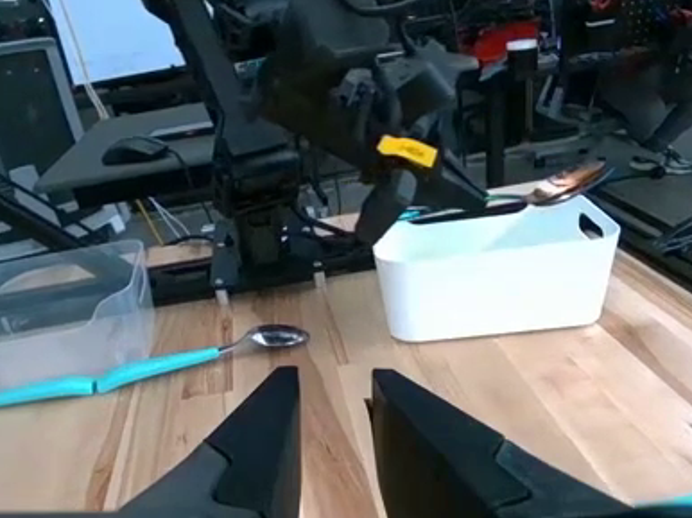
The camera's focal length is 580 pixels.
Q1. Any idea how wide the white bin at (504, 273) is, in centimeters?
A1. 18.1 cm

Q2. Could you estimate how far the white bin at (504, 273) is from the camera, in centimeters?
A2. 46.1 cm

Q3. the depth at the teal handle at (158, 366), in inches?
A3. 20.1 in

